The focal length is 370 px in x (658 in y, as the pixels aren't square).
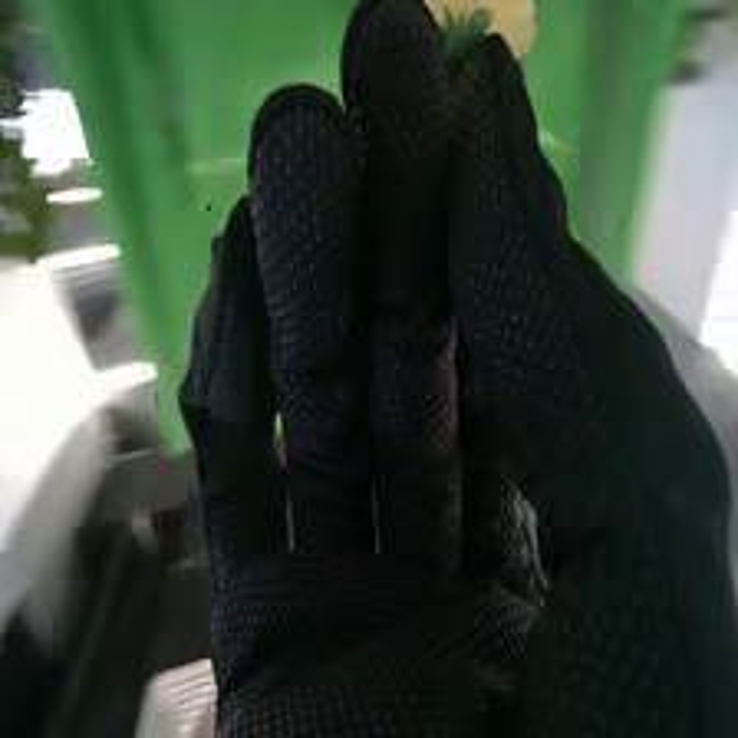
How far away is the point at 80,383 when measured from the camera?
2793 mm

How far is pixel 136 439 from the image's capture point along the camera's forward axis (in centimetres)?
308.4

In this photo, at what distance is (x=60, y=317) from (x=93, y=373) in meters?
0.333

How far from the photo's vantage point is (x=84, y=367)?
9.295ft

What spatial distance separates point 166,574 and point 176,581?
0.645ft

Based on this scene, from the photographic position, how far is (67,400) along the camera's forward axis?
2666mm

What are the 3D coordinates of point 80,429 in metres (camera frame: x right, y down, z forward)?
(-2.175, 0.266, 2.751)

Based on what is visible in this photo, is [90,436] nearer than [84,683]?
No

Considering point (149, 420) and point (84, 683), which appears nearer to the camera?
point (84, 683)

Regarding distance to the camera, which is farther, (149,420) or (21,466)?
(149,420)

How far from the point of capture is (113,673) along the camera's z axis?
2.187m

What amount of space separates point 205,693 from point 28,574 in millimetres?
1292

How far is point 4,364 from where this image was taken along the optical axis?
225.4 centimetres

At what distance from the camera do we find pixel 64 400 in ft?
8.640

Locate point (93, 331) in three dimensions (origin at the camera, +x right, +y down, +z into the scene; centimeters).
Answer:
(-219.8, -15.7, 291.4)

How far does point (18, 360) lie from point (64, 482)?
1.760 feet

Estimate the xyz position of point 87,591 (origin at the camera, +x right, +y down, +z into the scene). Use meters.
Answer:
(-2.052, 0.911, 2.656)

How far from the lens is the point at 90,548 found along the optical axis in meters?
2.680

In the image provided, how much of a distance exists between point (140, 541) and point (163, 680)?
755 millimetres

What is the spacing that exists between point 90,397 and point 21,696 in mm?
1201

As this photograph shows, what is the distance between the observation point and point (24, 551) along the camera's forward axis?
7.388ft
